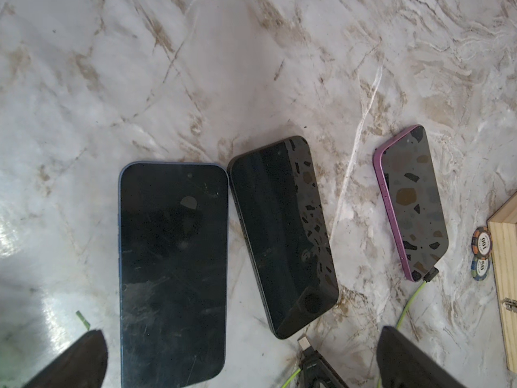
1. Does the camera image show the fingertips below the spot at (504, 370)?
No.
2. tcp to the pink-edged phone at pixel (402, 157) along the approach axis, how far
7.3 inches in the pointing direction.
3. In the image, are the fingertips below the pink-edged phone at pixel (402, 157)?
Yes.
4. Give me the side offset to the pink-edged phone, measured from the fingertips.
Should be 6.1 inches right.
